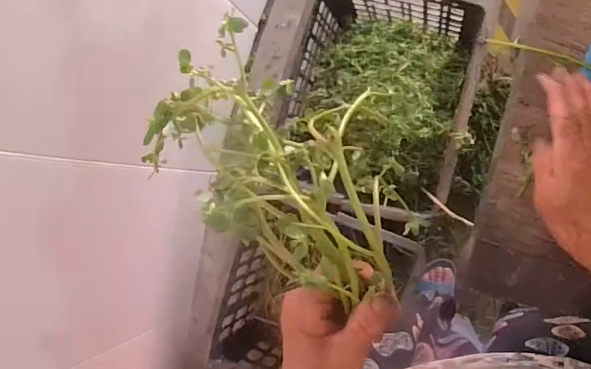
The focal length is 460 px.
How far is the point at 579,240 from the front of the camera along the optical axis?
27.6cm

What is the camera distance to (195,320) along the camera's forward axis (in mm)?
1251

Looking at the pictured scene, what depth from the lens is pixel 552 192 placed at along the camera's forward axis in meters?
0.290

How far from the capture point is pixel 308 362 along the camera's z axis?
0.930 ft

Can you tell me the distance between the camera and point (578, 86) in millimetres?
305
